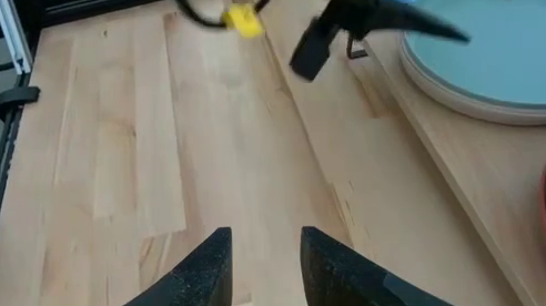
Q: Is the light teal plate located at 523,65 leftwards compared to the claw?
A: No
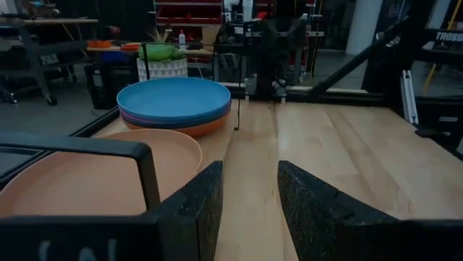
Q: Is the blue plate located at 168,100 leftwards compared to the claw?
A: Yes
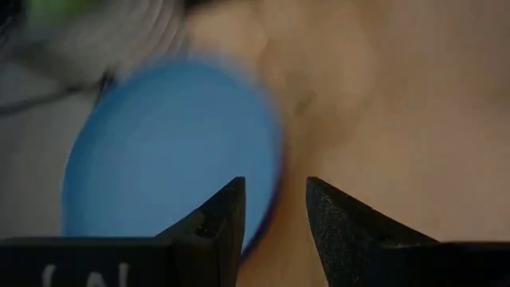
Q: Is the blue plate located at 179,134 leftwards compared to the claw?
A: Yes
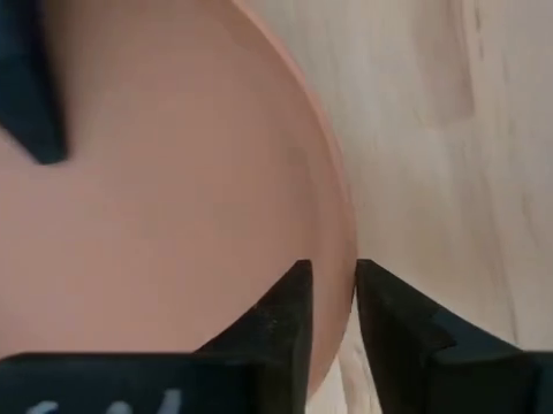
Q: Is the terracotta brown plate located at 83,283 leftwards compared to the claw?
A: Yes
